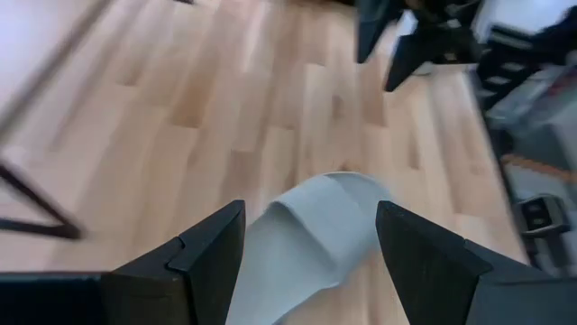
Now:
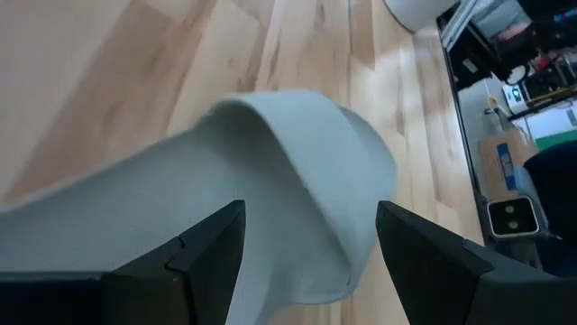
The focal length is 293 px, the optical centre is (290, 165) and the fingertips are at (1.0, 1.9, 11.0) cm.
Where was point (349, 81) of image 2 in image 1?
[363, 144]
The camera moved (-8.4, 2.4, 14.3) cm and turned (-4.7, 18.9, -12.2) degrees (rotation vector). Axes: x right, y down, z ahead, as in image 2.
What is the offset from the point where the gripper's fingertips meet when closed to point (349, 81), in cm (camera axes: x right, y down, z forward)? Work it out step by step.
Match in image 1: (363, 144)
Lens distortion: small
With the camera's turn undone = (363, 144) rotated by (4.7, -18.9, 12.2) degrees = (271, 126)
Disparity in x = 271 - 349 = -78 px
Pixels from centre = 271 - 290 = -19 px
Depth = (focal length × move right - pixels from centre × move ahead) / disparity = (293 × (-8.4) - (-19) × 14.3) / (-78) = (-2461.2 - (-271.7)) / (-78) = -2189.5 / (-78) = 28.1 cm
Right of the camera = (x - centre x) × depth / focal length = (349 - 290) × 28.1 / 293 = 5.7 cm
Down from the camera = (y - centre y) × depth / focal length = (81 - 165) × 28.1 / 293 = -8.1 cm
Offset = (right, down, depth) - fingertips = (5.7, -8.1, 28.1) - (1.0, 1.9, 11.0) = (4.7, -10.0, 17.1) cm
Is that point where the fingertips would close? no
